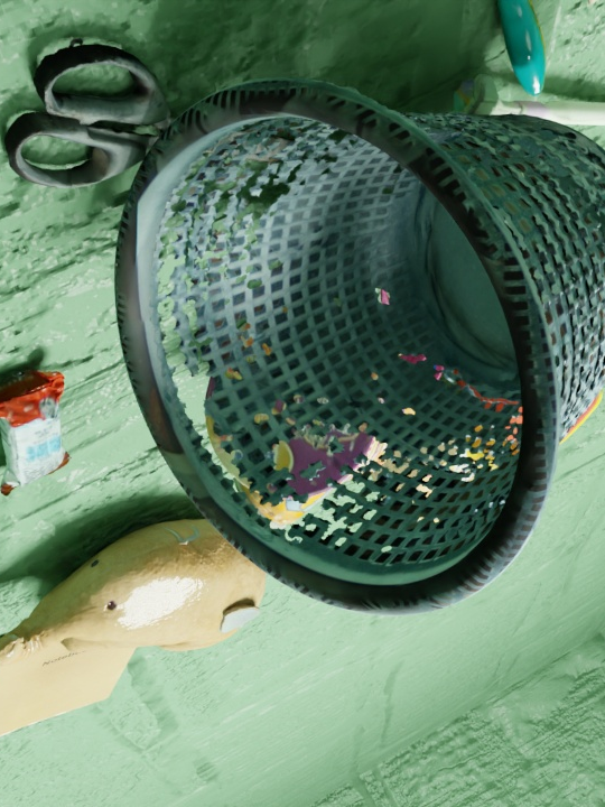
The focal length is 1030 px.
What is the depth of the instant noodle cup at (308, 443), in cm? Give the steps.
Edge pixels: (206, 391), (385, 452)
True size ≈ 11.7 cm
Size in the image = √((385 - 206)² + (452 - 391)²) = 189 px
Depth = focal length · true size / size in the image = 1030 · 11.7 / 189 = 63.8 cm
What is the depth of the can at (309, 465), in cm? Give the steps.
Edge pixels: (211, 434), (385, 451)
True size ≈ 12.4 cm
Size in the image = √((385 - 211)² + (451 - 434)²) = 175 px
Depth = focal length · true size / size in the image = 1030 · 12.4 / 175 = 73.0 cm
